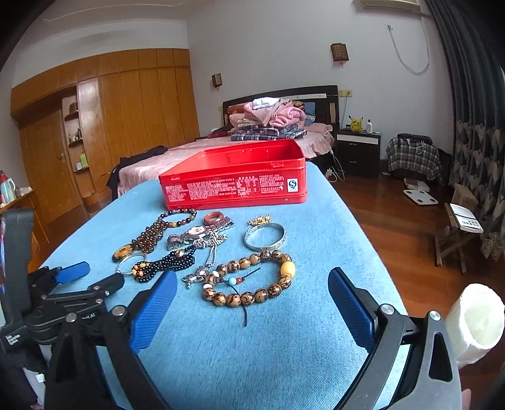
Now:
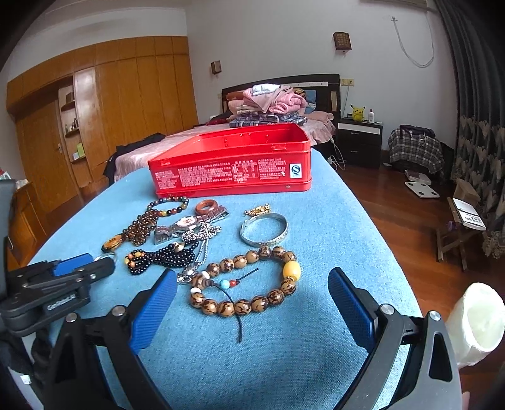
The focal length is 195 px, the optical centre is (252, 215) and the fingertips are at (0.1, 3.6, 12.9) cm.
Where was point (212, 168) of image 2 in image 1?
[218, 183]
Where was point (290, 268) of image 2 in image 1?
[287, 267]
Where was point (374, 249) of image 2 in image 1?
[360, 251]
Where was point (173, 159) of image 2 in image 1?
[182, 174]
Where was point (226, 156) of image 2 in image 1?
[230, 173]
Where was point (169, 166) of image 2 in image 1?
[179, 180]
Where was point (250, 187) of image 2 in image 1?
[252, 200]
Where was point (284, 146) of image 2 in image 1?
[281, 163]
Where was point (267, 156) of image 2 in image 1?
[266, 173]
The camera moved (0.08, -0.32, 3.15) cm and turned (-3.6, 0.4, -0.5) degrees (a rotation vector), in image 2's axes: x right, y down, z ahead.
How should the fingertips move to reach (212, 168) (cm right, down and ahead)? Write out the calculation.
Match in image 1: (218, 183)
Lens distortion: small
Without the rotation = (218, 183) rotated by (3.6, -0.4, 0.5) degrees = (216, 170)
Shift in x = 216 - 212 = 4 px, too small to triangulate
Estimated depth ≈ 25.3 cm
Right of the camera ≈ -5.4 cm
Down from the camera ≈ -6.2 cm
Offset = (right, down, depth) - fingertips = (-5.4, -6.2, 25.3) - (0.1, 3.6, 12.9) = (-5.5, -9.8, 12.4) cm
If I closed now, would that point be between the fingertips? no
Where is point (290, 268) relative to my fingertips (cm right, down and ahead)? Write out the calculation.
Match in image 1: (287, 267)
Lens distortion: small
Without the rotation = (287, 267) rotated by (3.6, -0.4, 0.5) degrees = (285, 254)
Shift in y = 254 - 268 = -14 px
Pixels from centre = 254 - 215 = 39 px
Depth = (focal length · move down - pixels from centre · move ahead) / shift = (195 · (-0.32) - 39 · 3.15) / (-14) = (-62.4 - 122.85) / (-14) = -185.25 / (-14) = 13.2 cm
Right of the camera ≈ 2.7 cm
Down from the camera ≈ 3.8 cm
Offset = (right, down, depth) - fingertips = (2.7, 3.8, 13.2) - (0.1, 3.6, 12.9) = (2.6, 0.2, 0.3) cm
If I closed now, would that point be between the fingertips? maybe
